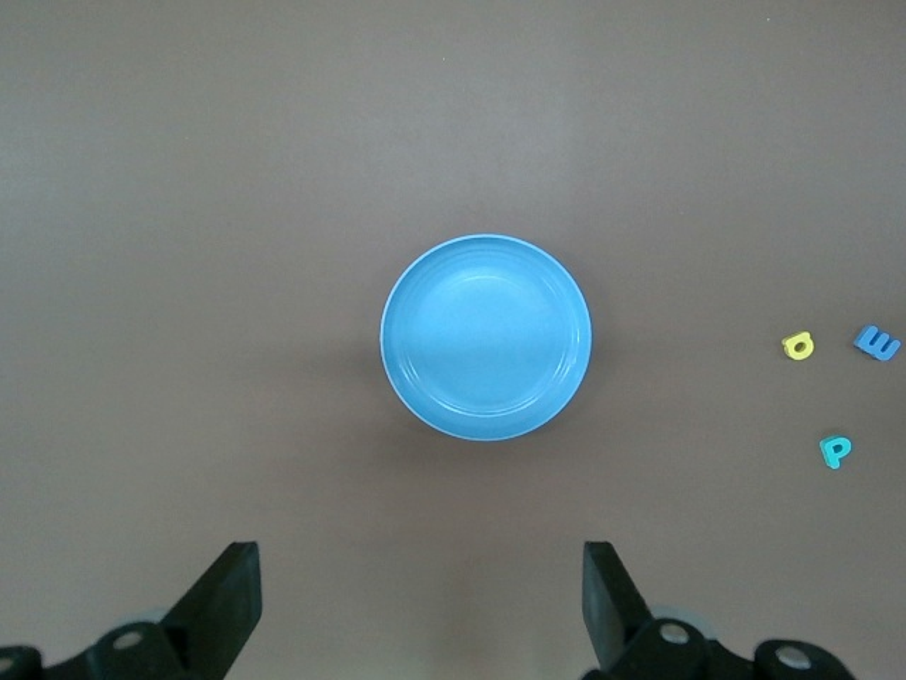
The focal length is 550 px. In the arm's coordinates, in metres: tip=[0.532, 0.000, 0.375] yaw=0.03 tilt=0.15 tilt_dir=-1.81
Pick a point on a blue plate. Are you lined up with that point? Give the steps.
Blue plate: at (486, 325)
Going straight down, the gripper lands at: (461, 321)
Offset right in the image ≈ 0.023 m
Offset up in the image ≈ -0.005 m
Image right, in the arm's axes = (cos(yaw), sin(yaw)) = (cos(0.03), sin(0.03)) = (1.000, 0.030)
Image up, in the arm's axes = (-sin(yaw), cos(yaw)) = (-0.030, 1.000)
Move = offset right · image right + offset up · image up = 0.023 · (1.000, 0.030) + (-0.005) · (-0.030, 1.000) = (0.023, -0.004) m
Goal = tip + move = (0.532, 0.000) + (0.023, -0.004) = (0.555, -0.004) m
Length of the move = √(0.023² + (-0.004)²) = 0.023 m
Lined up (within 0.02 m)? 0.023 ≥ 0.02, so no
